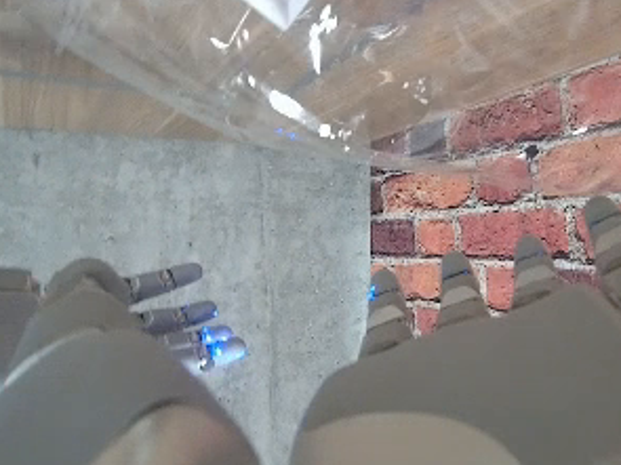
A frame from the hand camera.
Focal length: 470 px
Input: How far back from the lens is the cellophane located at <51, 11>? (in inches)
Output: 14.4 in
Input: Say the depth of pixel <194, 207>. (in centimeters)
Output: 78.5 cm
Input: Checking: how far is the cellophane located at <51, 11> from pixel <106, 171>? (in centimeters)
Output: 38.5 cm
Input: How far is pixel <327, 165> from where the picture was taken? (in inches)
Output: 35.5 in
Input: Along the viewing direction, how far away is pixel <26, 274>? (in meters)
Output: 0.339 m
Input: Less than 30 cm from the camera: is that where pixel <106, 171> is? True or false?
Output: false
